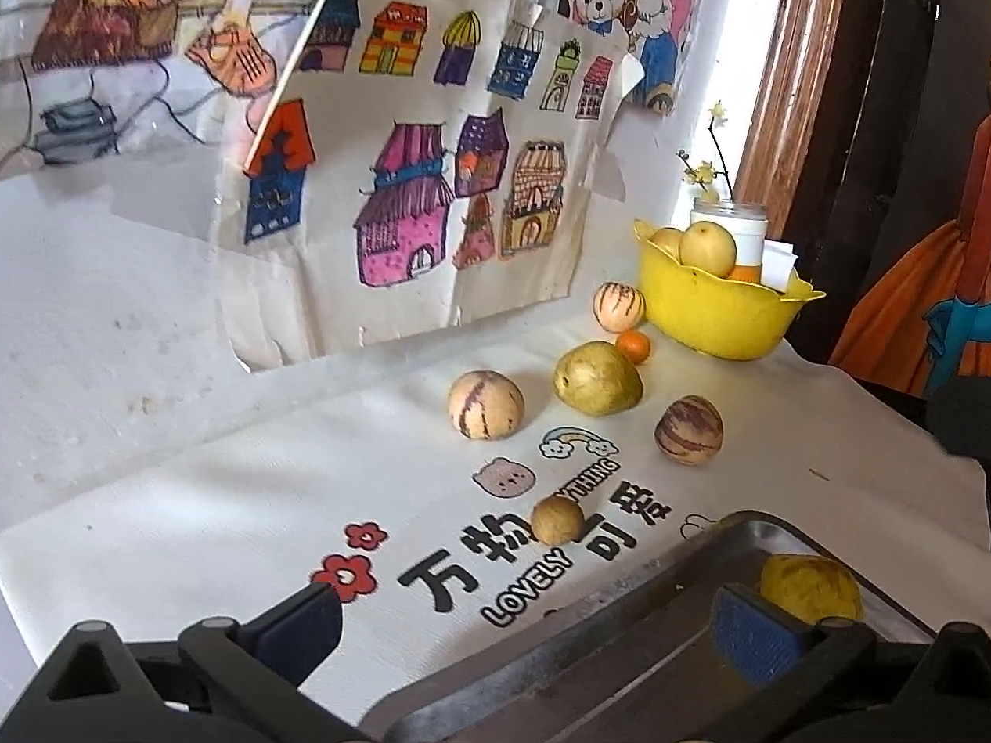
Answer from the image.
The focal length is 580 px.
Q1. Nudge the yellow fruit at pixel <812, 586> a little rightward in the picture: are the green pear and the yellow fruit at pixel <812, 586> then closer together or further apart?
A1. further apart

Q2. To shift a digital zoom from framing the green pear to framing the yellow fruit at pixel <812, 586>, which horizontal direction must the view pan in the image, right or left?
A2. right

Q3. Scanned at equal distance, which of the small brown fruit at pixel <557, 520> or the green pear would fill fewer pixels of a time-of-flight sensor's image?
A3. the small brown fruit

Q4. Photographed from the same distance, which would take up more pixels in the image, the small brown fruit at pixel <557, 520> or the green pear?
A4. the green pear

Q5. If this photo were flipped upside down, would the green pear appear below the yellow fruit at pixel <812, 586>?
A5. yes

